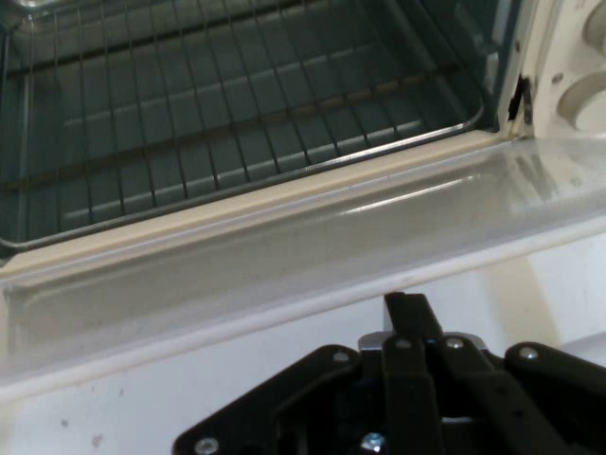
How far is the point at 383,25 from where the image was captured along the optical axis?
56.6 cm
